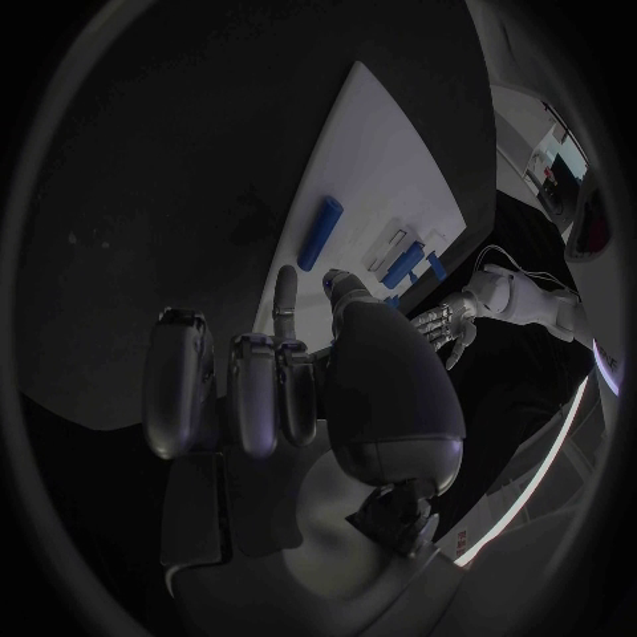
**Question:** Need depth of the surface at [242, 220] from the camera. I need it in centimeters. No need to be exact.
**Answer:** 11

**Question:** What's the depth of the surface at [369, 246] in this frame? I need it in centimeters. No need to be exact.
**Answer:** 18

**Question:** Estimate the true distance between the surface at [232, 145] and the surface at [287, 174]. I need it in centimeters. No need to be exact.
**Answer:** 4

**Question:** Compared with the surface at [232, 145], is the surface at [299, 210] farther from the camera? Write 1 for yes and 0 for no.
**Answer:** 1

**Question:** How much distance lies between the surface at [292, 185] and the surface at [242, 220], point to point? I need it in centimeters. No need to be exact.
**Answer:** 4

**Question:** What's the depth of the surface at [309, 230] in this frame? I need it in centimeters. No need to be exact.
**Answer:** 14

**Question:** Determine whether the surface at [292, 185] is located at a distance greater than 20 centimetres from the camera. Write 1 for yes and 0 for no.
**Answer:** 0

